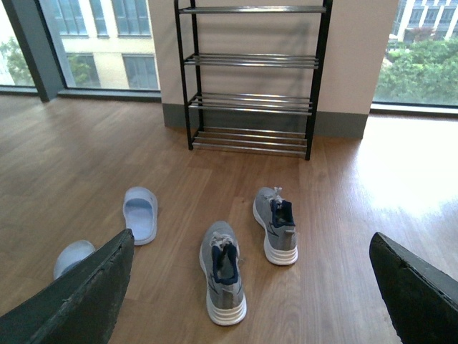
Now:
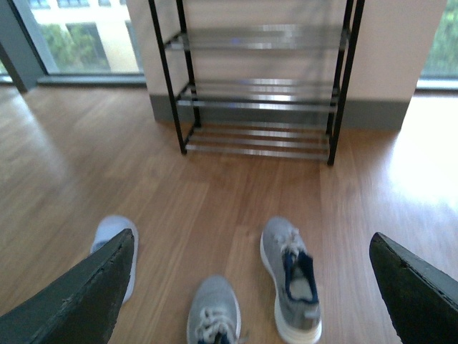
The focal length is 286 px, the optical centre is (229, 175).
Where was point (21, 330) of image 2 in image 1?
on the gripper
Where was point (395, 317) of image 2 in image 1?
on the gripper
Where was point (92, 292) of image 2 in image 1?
on the gripper
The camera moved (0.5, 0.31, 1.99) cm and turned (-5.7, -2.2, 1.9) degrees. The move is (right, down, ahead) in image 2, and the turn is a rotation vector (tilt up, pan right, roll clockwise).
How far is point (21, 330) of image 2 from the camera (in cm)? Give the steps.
In image 1: it moves with the camera, so can't triangulate
Estimated depth ~ 5.7 cm
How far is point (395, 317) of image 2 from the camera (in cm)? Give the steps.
In image 1: it moves with the camera, so can't triangulate
Estimated depth ~ 8.5 cm
